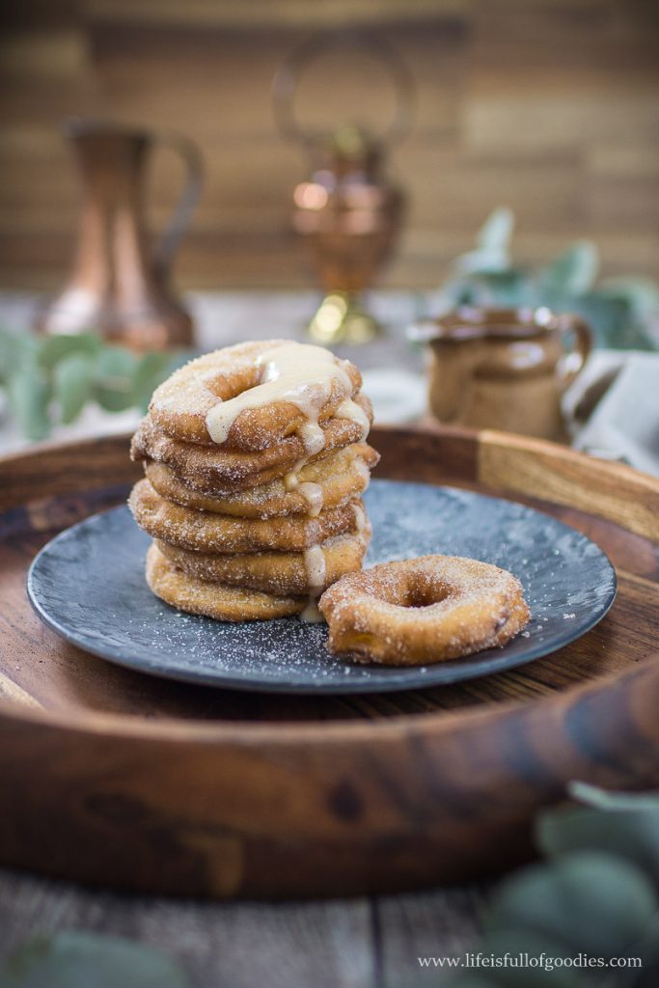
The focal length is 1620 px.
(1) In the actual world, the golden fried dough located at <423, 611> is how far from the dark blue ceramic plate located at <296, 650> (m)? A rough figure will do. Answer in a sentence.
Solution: That's roughly 0.05 m.
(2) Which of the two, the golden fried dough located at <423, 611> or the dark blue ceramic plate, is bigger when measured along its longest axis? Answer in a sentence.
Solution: That would be the dark blue ceramic plate.
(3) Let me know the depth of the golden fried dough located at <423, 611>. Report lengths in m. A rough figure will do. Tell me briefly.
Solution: 0.55 m, roughly.
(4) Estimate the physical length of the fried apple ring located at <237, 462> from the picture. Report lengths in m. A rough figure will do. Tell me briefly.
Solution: Approximately 0.08 m.
